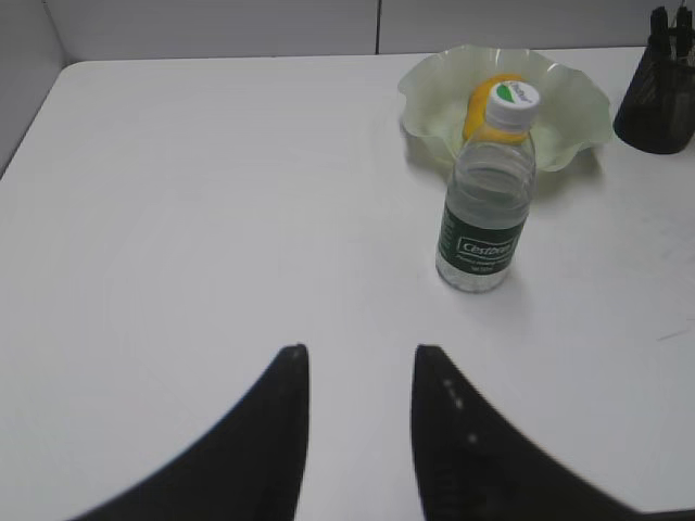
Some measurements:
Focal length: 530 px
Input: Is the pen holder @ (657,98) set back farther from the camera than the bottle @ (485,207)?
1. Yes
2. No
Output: 1.
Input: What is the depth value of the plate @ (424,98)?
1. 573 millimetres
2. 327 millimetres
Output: 1.
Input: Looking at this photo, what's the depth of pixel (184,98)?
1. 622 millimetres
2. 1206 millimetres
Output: 1.
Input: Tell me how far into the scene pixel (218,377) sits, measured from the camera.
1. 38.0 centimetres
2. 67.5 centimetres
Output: 1.
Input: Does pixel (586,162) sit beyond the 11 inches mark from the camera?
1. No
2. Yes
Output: 2.
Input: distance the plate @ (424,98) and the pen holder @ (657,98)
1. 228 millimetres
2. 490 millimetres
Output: 1.
